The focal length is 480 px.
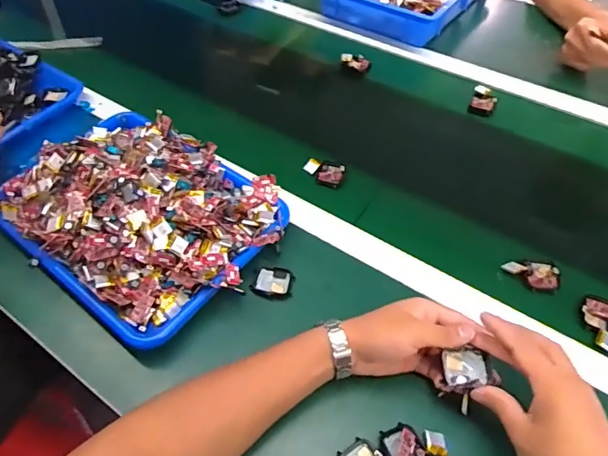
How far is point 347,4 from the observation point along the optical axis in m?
0.893

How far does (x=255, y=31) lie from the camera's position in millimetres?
1172

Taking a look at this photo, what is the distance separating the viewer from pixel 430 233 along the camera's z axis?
85.1cm

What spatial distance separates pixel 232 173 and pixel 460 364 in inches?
13.81

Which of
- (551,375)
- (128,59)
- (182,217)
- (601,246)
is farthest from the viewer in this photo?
(128,59)

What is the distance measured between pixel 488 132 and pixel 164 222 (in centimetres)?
53.1

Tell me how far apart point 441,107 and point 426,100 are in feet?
0.085

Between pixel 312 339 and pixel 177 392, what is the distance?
0.424 feet

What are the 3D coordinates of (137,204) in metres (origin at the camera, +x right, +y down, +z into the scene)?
(-0.188, -0.026, 0.527)

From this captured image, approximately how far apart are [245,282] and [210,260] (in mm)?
51

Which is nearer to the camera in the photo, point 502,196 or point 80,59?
point 502,196

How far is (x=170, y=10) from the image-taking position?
3.497ft

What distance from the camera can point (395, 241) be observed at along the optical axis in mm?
871

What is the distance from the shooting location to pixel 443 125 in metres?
0.792

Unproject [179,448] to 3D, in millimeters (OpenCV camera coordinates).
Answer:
(-101, 178, 379)

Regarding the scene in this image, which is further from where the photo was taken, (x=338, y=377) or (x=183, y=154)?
(x=183, y=154)

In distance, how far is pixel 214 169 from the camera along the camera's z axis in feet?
1.922

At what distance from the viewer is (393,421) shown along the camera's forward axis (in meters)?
0.455

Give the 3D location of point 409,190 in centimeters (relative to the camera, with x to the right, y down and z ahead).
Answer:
(18.1, -6.4, 84.2)

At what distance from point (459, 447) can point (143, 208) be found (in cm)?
39.9

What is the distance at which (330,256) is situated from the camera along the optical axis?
0.587 m

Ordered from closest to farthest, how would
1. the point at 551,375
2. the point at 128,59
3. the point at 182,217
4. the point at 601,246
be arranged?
the point at 551,375, the point at 182,217, the point at 601,246, the point at 128,59

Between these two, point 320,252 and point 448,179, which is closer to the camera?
point 320,252
